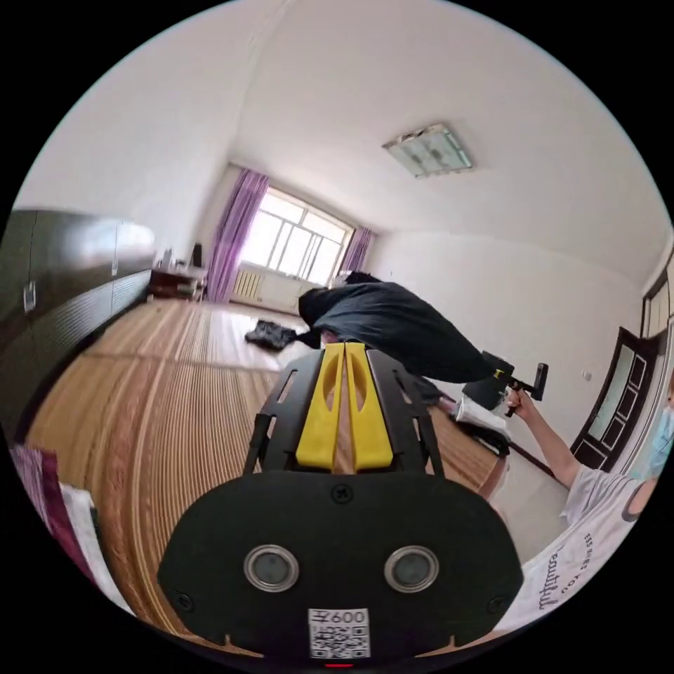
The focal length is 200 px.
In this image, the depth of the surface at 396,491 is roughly 0.05 m.
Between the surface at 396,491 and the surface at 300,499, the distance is 0.03 m.
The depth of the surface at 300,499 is 0.04 m.
